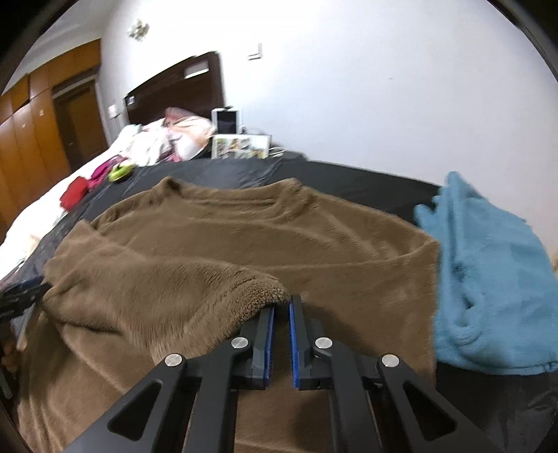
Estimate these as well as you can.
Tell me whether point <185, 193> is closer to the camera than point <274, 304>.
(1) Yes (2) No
(2)
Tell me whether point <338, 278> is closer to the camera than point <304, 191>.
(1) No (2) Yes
(2)
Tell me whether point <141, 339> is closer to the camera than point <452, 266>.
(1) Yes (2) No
(1)
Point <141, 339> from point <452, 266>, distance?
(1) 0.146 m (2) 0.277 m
(2)
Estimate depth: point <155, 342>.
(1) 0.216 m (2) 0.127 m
(2)
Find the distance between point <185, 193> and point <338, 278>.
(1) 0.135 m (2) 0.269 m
(2)
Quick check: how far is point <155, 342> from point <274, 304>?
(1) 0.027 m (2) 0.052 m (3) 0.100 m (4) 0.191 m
(3)
